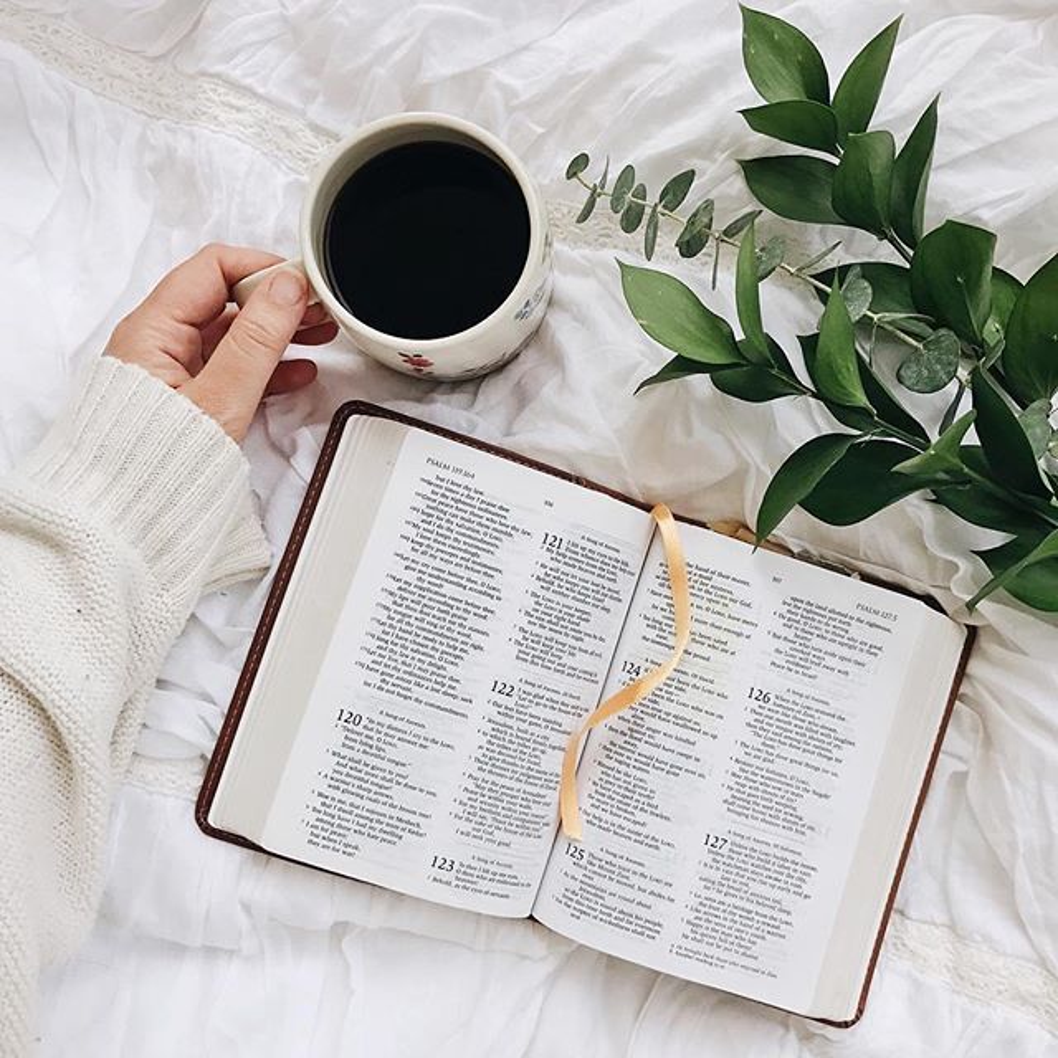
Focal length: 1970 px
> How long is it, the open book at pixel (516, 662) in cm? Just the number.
27.5
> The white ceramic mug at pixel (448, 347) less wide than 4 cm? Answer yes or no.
No
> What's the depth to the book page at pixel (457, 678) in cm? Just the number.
79.4
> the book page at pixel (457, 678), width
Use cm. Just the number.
10.5
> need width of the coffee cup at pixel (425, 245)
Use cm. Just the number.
9.2
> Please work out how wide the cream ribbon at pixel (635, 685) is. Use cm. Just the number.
0.9
